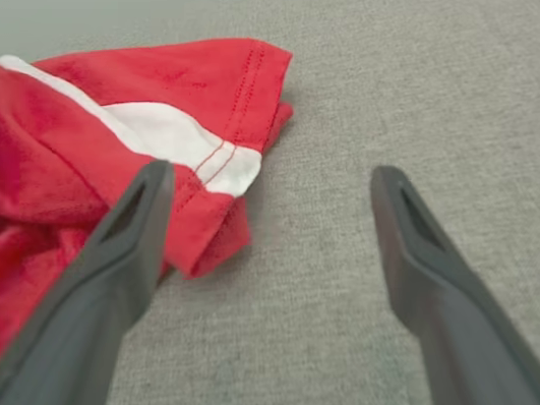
Question: Can you tell me whether pixel 289,4 or pixel 161,121 is closer to the camera?
Answer: Pixel 161,121 is closer to the camera.

Question: As seen in the photo, which lies farther from the camera: pixel 320,283 or pixel 250,64?
Answer: Pixel 250,64 is further.

Question: how far is pixel 379,362 from pixel 356,4 in real life
Answer: About 221 millimeters apart.

Question: Work out how far pixel 289,4 is from pixel 161,121.
Answer: Approximately 170 millimeters.

Question: If I'm looking through this camera, how far away is pixel 253,41?
Answer: Estimated at 219 millimeters.

Question: Tell me the distance between the camera and pixel 379,362.
Answer: Around 144 millimeters.

Question: If I'm looking through this camera, how far away is pixel 356,4?
Answer: Estimated at 290 millimeters.

